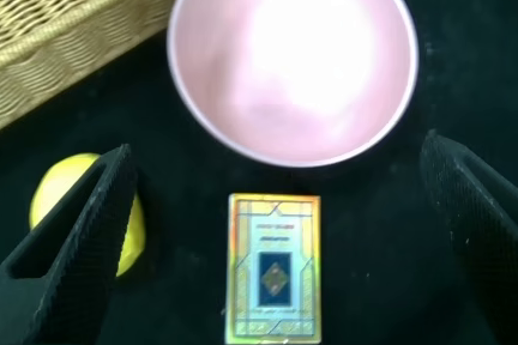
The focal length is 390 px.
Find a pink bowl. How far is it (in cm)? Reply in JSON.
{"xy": [293, 36], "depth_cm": 29.0}
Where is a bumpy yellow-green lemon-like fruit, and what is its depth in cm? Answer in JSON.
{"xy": [64, 174], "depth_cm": 22.2}
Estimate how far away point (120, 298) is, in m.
0.254
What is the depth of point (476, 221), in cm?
9.1
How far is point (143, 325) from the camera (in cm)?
25.2
